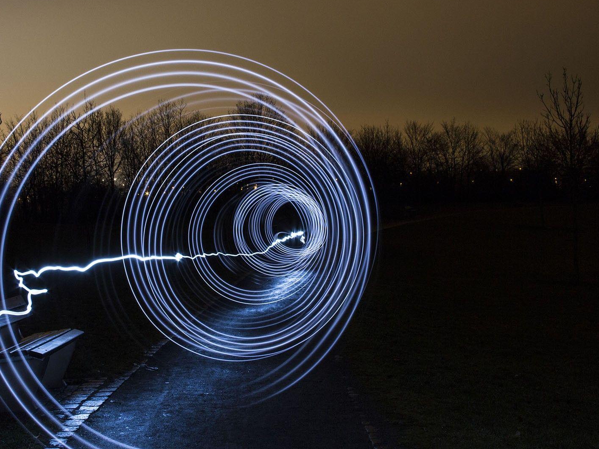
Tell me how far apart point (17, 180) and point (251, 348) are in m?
18.0

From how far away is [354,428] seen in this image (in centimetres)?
526

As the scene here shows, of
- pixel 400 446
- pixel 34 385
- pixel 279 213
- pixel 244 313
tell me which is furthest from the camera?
pixel 279 213

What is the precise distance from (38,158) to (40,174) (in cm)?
1480

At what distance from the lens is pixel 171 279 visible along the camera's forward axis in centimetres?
1991

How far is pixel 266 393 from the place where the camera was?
6488 millimetres

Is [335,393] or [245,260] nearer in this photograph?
[335,393]

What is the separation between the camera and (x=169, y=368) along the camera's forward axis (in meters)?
7.64

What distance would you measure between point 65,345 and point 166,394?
0.99m

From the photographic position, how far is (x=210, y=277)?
20637 mm

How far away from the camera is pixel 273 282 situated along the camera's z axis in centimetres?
2038

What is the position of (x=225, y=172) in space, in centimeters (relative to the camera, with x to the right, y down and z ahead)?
(-229, -161, 2230)

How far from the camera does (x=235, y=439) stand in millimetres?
4956

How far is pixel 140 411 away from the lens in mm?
5717

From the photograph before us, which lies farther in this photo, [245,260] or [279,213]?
[279,213]

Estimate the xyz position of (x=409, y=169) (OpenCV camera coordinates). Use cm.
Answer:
(1205, -605, 7974)

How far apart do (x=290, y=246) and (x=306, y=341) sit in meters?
34.0

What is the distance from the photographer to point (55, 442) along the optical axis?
4.81m

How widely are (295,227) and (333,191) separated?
3024 centimetres

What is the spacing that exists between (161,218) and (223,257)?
16.1 ft

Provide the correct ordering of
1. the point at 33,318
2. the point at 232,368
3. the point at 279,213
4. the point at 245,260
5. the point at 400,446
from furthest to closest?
the point at 279,213
the point at 245,260
the point at 33,318
the point at 232,368
the point at 400,446

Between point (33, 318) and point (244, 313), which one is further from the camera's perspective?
point (244, 313)

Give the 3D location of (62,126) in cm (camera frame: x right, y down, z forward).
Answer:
(-816, -337, 2451)
